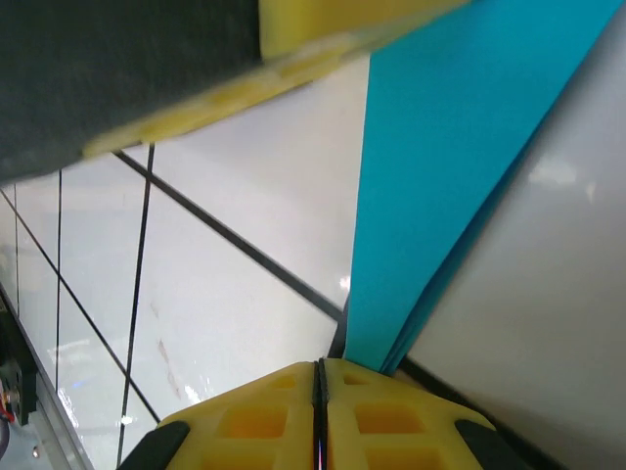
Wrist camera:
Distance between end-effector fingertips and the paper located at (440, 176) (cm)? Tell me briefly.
roughly 5.6 cm
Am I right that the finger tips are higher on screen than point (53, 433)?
yes
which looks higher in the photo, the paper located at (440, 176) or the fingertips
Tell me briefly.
In the photo, the paper located at (440, 176) appears higher than the fingertips.
